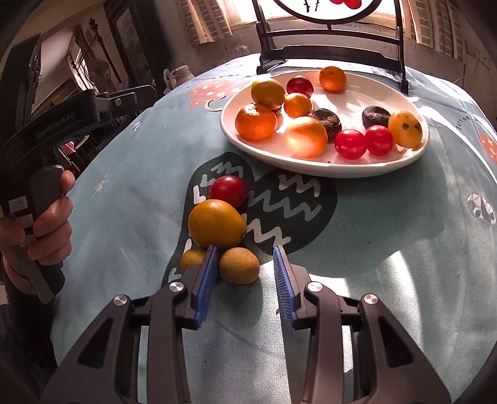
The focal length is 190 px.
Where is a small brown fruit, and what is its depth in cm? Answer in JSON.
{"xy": [239, 265], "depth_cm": 11.3}
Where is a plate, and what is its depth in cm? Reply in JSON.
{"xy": [310, 164], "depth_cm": 12.5}
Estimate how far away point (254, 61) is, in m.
0.499
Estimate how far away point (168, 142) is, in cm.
27.7
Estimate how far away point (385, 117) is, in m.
0.147
